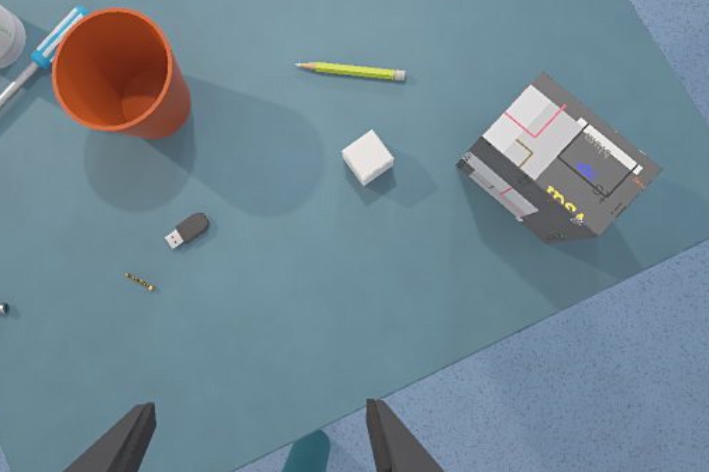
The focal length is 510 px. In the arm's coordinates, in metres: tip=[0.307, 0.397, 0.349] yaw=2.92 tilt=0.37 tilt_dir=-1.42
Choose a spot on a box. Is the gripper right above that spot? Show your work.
Box: at (557, 165)
Where the gripper would land: (329, 318)
Error right in the picture ≈ 0.148 m
Error up in the picture ≈ 0.103 m
Picture right, in the arm's axes = (cos(yaw), sin(yaw)) = (cos(2.92), sin(2.92)) = (-0.976, 0.220)
Picture up, in the arm's axes = (-sin(yaw), cos(yaw)) = (-0.220, -0.976)
Move = error right × picture right + error up × picture up = 0.148 × (-0.976, 0.220) + 0.103 × (-0.220, -0.976) = (-0.167, -0.068) m
New position = tip + move = (0.307, 0.397) + (-0.167, -0.068) = (0.140, 0.329) m
Distance to move = √((-0.167)² + (-0.068)²) = 0.180 m
Lined up (within 0.02 m)? 0.180 ≥ 0.02, so no
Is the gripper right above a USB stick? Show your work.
USB stick: at (188, 230)
Where the gripper would land: (329, 318)
Error right in the picture ≈ -0.117 m
Error up in the picture ≈ 0.073 m
Picture right, in the arm's axes = (cos(yaw), sin(yaw)) = (cos(2.92), sin(2.92)) = (-0.976, 0.220)
Picture up, in the arm's axes = (-sin(yaw), cos(yaw)) = (-0.220, -0.976)
Move = error right × picture right + error up × picture up = -0.117 × (-0.976, 0.220) + 0.073 × (-0.220, -0.976) = (0.098, -0.097) m
New position = tip + move = (0.307, 0.397) + (0.098, -0.097) = (0.405, 0.300) m
Distance to move = √(0.098² + (-0.097)²) = 0.138 m
Lined up (within 0.02 m)? 0.138 ≥ 0.02, so no
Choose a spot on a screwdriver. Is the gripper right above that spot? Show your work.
Screwdriver: at (37, 62)
Where the gripper would land: (329, 318)
Error right in the picture ≈ -0.252 m
Error up in the picture ≈ 0.222 m
Picture right, in the arm's axes = (cos(yaw), sin(yaw)) = (cos(2.92), sin(2.92)) = (-0.976, 0.220)
Picture up, in the arm's axes = (-sin(yaw), cos(yaw)) = (-0.220, -0.976)
Move = error right × picture right + error up × picture up = -0.252 × (-0.976, 0.220) + 0.222 × (-0.220, -0.976) = (0.197, -0.272) m
New position = tip + move = (0.307, 0.397) + (0.197, -0.272) = (0.504, 0.125) m
Distance to move = √(0.197² + (-0.272)²) = 0.336 m
Lined up (within 0.02 m)? 0.336 ≥ 0.02, so no
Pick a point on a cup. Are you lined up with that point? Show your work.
Cup: at (120, 75)
Where the gripper would land: (329, 318)
Error right in the picture ≈ -0.174 m
Error up in the picture ≈ 0.206 m
Picture right, in the arm's axes = (cos(yaw), sin(yaw)) = (cos(2.92), sin(2.92)) = (-0.976, 0.220)
Picture up, in the arm's axes = (-sin(yaw), cos(yaw)) = (-0.220, -0.976)
Move = error right × picture right + error up × picture up = -0.174 × (-0.976, 0.220) + 0.206 × (-0.220, -0.976) = (0.125, -0.239) m
New position = tip + move = (0.307, 0.397) + (0.125, -0.239) = (0.432, 0.158) m
Distance to move = √(0.125² + (-0.239)²) = 0.270 m
Lined up (within 0.02 m)? 0.270 ≥ 0.02, so no
